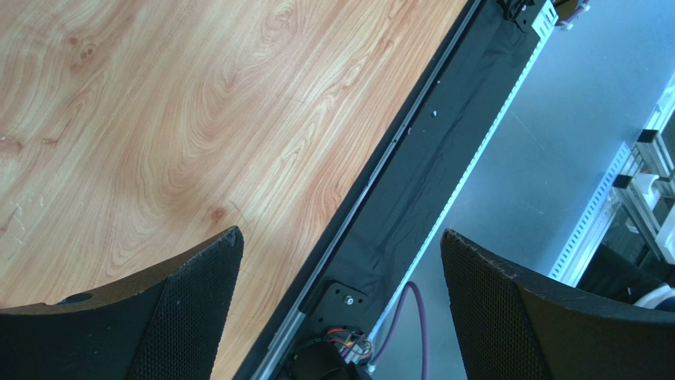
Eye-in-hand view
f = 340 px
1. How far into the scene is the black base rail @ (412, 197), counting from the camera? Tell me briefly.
Approximately 44.7 cm.
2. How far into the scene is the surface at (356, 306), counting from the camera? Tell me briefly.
Approximately 44.1 cm.
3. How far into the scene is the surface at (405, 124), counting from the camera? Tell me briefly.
Approximately 42.0 cm.
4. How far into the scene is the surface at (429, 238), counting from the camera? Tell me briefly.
Approximately 47.8 cm.
